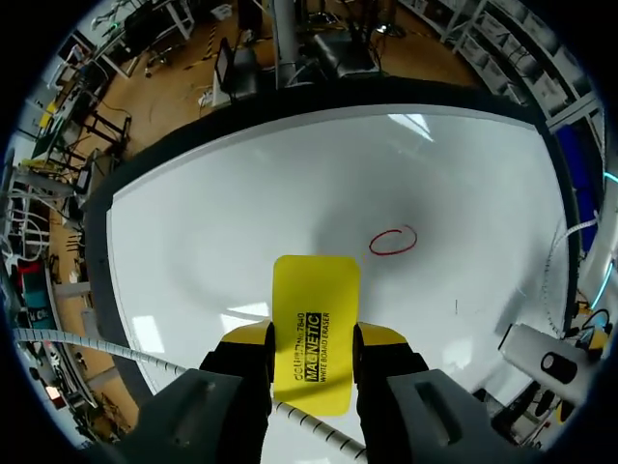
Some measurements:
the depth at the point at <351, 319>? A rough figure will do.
101 millimetres
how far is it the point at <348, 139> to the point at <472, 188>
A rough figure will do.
162 millimetres
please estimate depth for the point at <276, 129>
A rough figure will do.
196 millimetres
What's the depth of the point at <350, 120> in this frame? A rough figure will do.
194 millimetres
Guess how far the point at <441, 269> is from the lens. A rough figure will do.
181 millimetres
